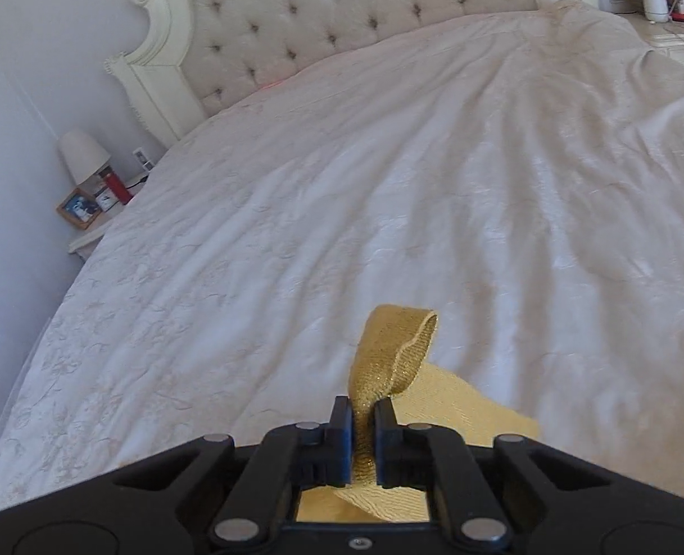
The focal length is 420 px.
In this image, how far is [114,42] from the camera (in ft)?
4.195

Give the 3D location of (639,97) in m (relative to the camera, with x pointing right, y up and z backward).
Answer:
(0.502, 0.324, -0.533)

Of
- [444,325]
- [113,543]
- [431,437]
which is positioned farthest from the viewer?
[444,325]

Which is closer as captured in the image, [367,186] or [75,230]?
[367,186]

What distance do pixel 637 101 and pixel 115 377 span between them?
0.995m

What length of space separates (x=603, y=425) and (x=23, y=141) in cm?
209.0

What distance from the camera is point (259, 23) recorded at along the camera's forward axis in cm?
121.6

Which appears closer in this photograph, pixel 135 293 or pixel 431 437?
pixel 431 437

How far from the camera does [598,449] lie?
26.8 cm

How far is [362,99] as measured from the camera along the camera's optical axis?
0.923 meters

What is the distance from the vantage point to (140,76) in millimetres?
1363

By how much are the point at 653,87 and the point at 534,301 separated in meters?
0.538

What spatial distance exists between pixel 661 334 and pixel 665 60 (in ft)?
2.280

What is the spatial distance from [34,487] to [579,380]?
0.816 meters

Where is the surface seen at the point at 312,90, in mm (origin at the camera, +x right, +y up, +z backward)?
(-85, 524, -1079)

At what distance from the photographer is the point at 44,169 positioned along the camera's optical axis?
1.497m

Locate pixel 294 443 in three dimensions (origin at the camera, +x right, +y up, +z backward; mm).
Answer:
(-11, -37, -88)

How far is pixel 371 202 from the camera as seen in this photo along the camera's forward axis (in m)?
0.649

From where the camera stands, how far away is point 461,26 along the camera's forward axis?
0.998 metres

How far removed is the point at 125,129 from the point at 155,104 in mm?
242

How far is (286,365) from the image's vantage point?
477 mm

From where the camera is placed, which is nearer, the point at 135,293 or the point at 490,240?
the point at 490,240

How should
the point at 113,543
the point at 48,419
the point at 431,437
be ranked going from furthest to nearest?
the point at 48,419, the point at 431,437, the point at 113,543
